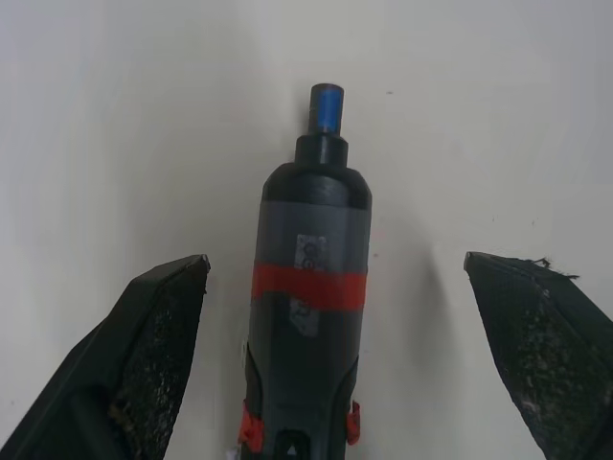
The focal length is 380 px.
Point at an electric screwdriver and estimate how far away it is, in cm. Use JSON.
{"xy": [308, 296], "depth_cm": 9.1}
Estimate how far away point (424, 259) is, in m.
0.119
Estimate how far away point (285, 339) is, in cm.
9.2
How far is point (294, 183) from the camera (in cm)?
9.5
